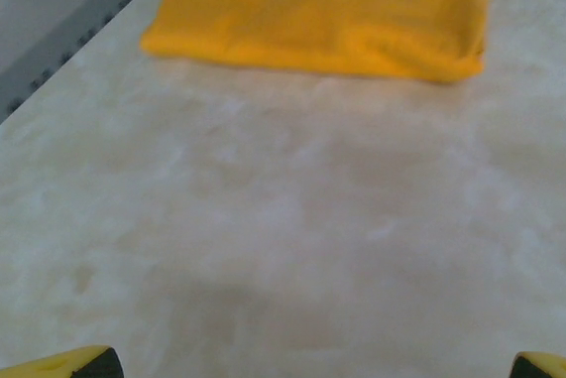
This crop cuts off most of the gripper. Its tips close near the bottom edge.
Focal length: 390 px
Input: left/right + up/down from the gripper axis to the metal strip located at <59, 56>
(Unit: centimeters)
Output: Left 18.1 cm, up 6.1 cm
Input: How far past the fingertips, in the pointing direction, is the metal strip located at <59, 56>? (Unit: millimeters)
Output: 230 mm
